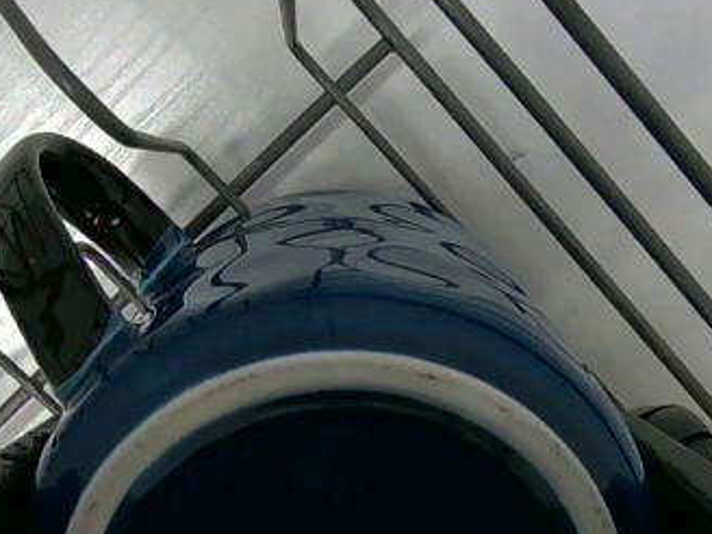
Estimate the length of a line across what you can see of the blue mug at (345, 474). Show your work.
True size ≈ 7.0 cm
Endpoints: (31, 515), (627, 438)
Apparent size = sqrt((627 - 31)^2 + (515 - 438)^2) = 601 px
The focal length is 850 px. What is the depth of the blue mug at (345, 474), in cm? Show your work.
Depth = focal length * true size / apparent size = 850 * 7.0 / 601 = 9.9 cm
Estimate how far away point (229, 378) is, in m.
0.091
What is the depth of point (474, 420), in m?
0.092
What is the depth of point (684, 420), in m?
0.201
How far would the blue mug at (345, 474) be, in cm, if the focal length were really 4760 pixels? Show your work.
Depth = focal length * true size / apparent size = 4760 * 7.0 / 601 = 55.4 cm
